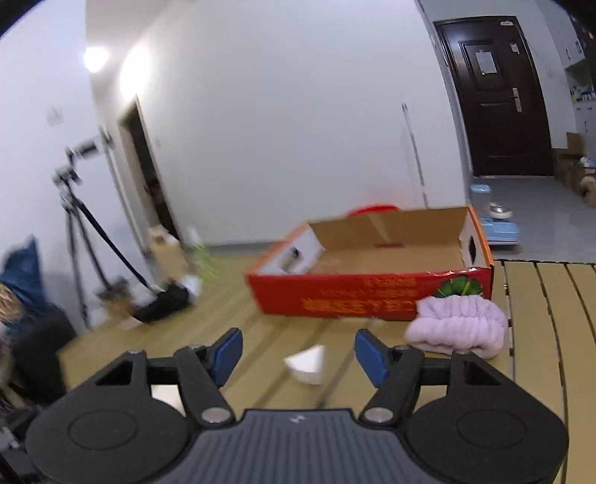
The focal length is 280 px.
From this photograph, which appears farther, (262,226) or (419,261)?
(262,226)

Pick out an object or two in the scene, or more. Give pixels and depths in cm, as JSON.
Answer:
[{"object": "white wedge", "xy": [308, 363], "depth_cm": 26.2}, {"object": "red box", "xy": [373, 294], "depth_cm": 29.7}, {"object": "pink cloth", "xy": [456, 330], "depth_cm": 20.6}]

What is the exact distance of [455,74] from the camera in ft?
7.763

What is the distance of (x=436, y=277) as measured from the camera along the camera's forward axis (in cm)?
25.0

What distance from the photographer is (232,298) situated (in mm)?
496

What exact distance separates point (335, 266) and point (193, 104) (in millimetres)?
2250

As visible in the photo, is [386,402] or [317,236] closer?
[386,402]

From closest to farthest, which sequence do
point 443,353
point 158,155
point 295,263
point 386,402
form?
point 386,402 < point 443,353 < point 295,263 < point 158,155

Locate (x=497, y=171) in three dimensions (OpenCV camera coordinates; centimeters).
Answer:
(250.6, -122.0, 268.0)

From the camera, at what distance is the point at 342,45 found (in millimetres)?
1141

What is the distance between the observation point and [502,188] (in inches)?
89.77

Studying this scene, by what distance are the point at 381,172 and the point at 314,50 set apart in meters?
0.838

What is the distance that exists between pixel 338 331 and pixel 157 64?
3.046 meters

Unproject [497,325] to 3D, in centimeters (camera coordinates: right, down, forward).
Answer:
(17.0, 4.9, 18.8)

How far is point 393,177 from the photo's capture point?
1.400m

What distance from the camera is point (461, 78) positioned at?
235.7 cm

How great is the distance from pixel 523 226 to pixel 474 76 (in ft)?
7.237

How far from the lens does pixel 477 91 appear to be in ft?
7.603
